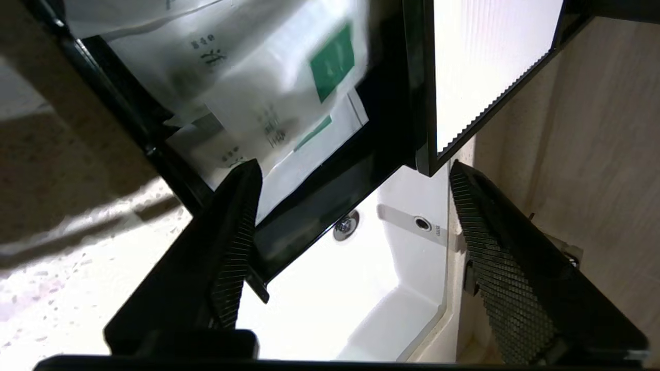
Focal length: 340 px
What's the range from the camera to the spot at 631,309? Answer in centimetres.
About 49.3 cm from the camera.

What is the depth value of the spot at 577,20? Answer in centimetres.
26.3 cm from the camera.

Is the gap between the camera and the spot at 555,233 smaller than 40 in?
Yes.

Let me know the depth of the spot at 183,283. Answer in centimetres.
Looks like 8.0 cm.

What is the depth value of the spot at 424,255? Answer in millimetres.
About 577 mm from the camera.

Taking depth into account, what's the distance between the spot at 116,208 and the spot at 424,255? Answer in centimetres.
Somewhere around 50.8 cm.

